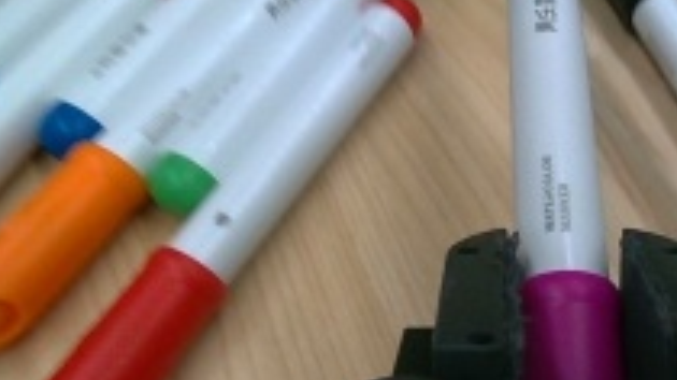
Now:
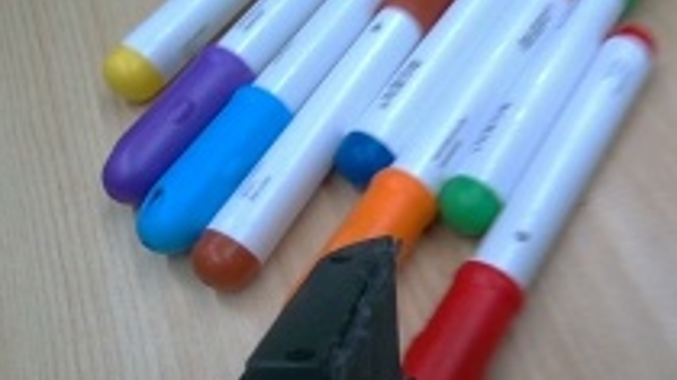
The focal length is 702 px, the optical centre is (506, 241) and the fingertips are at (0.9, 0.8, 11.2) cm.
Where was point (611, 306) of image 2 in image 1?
[335, 295]
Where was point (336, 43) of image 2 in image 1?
[58, 2]
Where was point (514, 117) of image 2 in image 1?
[247, 90]
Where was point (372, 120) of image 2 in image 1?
[83, 90]
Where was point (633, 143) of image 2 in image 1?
[387, 119]
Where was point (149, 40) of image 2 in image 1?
out of view
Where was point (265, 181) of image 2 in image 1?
out of view
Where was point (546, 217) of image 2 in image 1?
[264, 199]
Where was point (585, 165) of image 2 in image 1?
[321, 144]
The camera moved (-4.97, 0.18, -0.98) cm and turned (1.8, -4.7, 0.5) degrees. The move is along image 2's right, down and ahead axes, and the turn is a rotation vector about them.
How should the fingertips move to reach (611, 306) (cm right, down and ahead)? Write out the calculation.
Same point in image 1: (335, 295)
Lens distortion: small
Without the rotation = (335, 295) rotated by (-1.8, 4.7, -0.5) degrees = (395, 317)
Parallax in x = 395 - 611 = -216 px
Pixels from centre = 395 - 506 = -111 px
Depth = (focal length * move right - pixels from centre * move ahead) / parallax = (702 * (-4.97) - (-111) * (-0.98)) / (-216) = (-3488.94 - 108.78) / (-216) = -3597.72 / (-216) = 16.7 cm
Right of the camera = (x - centre x) * depth / focal length = (611 - 506) * 16.7 / 702 = 2.5 cm
Down from the camera = (y - centre y) * depth / focal length = (306 - 241) * 16.7 / 702 = 1.5 cm
Offset = (right, down, depth) - fingertips = (2.5, 1.5, 16.7) - (0.9, 0.8, 11.2) = (1.6, 0.7, 5.5) cm
If I closed now, would that point be between the fingertips? no
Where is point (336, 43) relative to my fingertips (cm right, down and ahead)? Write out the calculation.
Same point in image 1: (58, 2)
Lens distortion: small
Without the rotation = (58, 2) rotated by (-1.8, 4.7, -0.5) degrees = (137, 40)
Parallax in x = 137 - 336 = -199 px
Pixels from centre = 137 - 506 = -369 px
Depth = (focal length * move right - pixels from centre * move ahead) / parallax = (702 * (-4.97) - (-369) * (-0.98)) / (-199) = (-3488.94 - 361.62) / (-199) = -3850.56 / (-199) = 19.3 cm
Right of the camera = (x - centre x) * depth / focal length = (336 - 506) * 19.3 / 702 = -4.7 cm
Down from the camera = (y - centre y) * depth / focal length = (43 - 241) * 19.3 / 702 = -5.4 cm
Offset = (right, down, depth) - fingertips = (-4.7, -5.4, 19.3) - (0.9, 0.8, 11.2) = (-5.6, -6.2, 8.1) cm
If I closed now, would that point be between the fingertips? no
